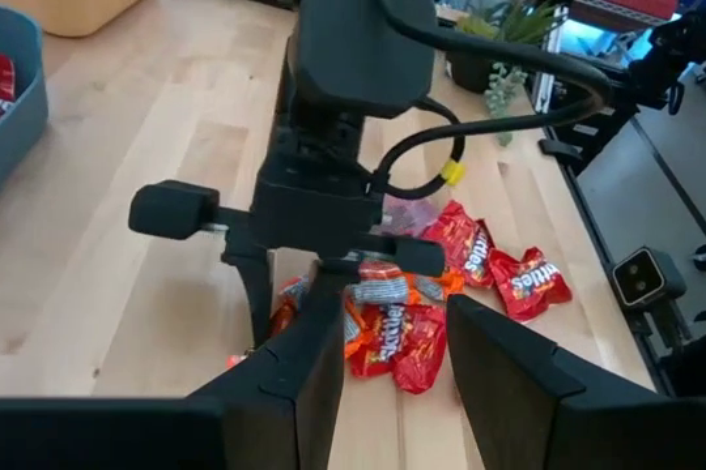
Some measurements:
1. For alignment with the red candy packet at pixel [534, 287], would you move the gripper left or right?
Right
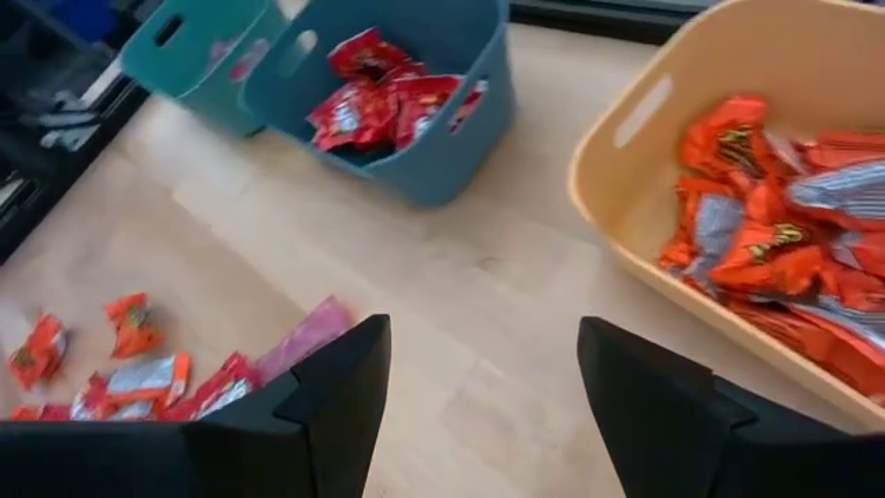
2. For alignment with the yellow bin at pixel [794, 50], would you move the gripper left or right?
Right
